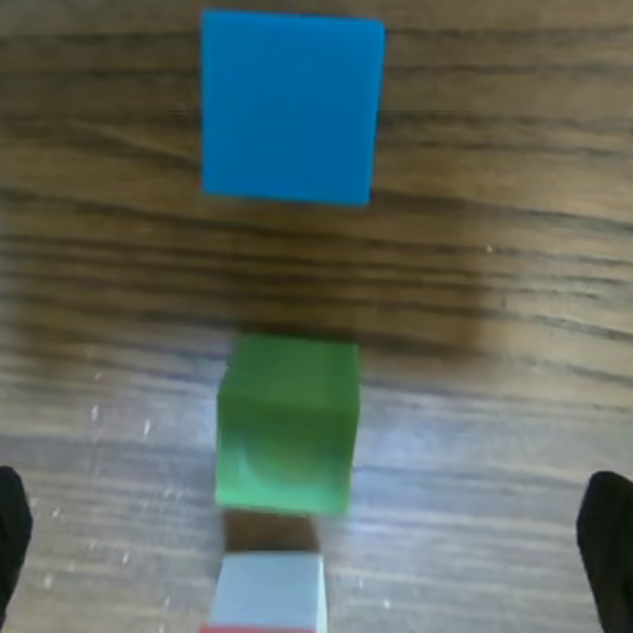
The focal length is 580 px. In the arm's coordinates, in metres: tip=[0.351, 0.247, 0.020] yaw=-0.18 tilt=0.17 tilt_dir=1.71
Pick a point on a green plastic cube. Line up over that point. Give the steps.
Green plastic cube: pixel (291, 422)
Where the gripper would land: (307, 472)
Offset right in the image ≈ -0.004 m
Offset up in the image ≈ 0.010 m
Image right, in the arm's axes = (cos(yaw), sin(yaw)) = (cos(-0.18), sin(-0.18)) = (0.984, -0.179)
Image up, in the arm's axes = (-sin(yaw), cos(yaw)) = (0.179, 0.984)
Move = offset right × image right + offset up × image up = -0.004 × (0.984, -0.179) + 0.010 × (0.179, 0.984) = (-0.002, 0.011) m
Goal = tip + move = (0.351, 0.247) + (-0.002, 0.011) = (0.349, 0.258) m
Distance to move = √((-0.002)² + 0.011²) = 0.011 m
Lined up before moving (within 0.02 m)? 0.011 < 0.02, so yes
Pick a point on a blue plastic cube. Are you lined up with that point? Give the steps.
Blue plastic cube: pixel (291, 106)
Where the gripper would land: (307, 472)
Offset right in the image ≈ -0.003 m
Offset up in the image ≈ 0.063 m
Image right, in the arm's axes = (cos(yaw), sin(yaw)) = (cos(-0.18), sin(-0.18)) = (0.984, -0.179)
Image up, in the arm's axes = (-sin(yaw), cos(yaw)) = (0.179, 0.984)
Move = offset right × image right + offset up × image up = -0.003 × (0.984, -0.179) + 0.063 × (0.179, 0.984) = (0.008, 0.063) m
Goal = tip + move = (0.351, 0.247) + (0.008, 0.063) = (0.359, 0.310) m
Distance to move = √(0.008² + 0.063²) = 0.064 m
Lined up (within 0.02 m)? 0.064 ≥ 0.02, so no
